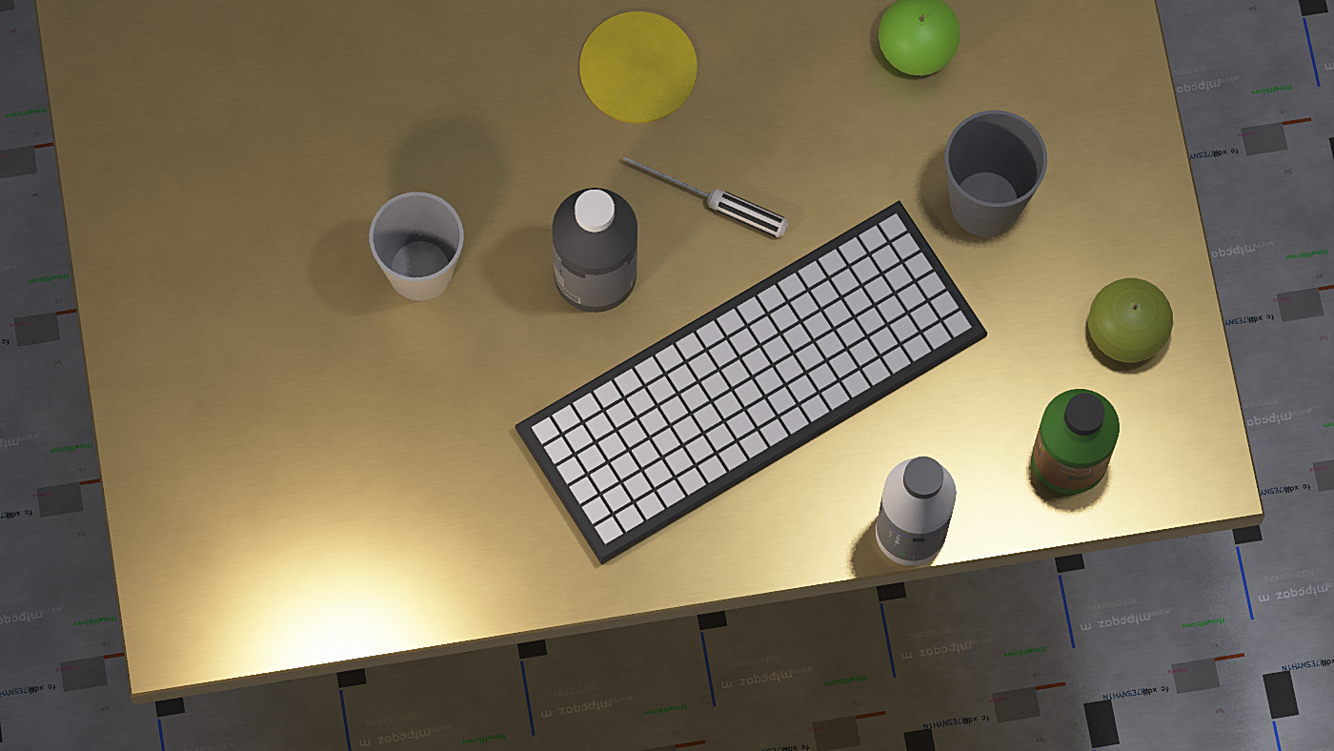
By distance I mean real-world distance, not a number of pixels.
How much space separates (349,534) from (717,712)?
0.758 metres

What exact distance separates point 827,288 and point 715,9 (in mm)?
259

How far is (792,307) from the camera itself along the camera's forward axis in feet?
12.487

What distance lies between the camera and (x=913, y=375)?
3792mm

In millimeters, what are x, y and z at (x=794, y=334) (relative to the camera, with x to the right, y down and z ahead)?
(100, -32, 3796)

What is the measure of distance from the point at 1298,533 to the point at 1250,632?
0.350 ft

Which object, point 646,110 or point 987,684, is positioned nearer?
point 646,110

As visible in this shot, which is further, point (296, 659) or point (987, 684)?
point (987, 684)

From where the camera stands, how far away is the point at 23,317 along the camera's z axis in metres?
4.539

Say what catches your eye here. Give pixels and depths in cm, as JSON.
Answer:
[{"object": "bottle", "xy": [595, 250], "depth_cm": 370.0}, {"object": "screwdriver", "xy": [734, 207], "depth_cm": 382.8}]

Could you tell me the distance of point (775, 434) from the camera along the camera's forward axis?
3772mm

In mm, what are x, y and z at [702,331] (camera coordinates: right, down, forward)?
(28, -35, 3796)

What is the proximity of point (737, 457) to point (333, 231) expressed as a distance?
0.374m

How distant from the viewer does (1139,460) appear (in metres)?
3.787

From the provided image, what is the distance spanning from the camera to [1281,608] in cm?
447.0

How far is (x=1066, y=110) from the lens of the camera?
12.704 ft

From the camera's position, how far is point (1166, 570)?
4480 millimetres

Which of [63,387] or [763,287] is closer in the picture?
[763,287]
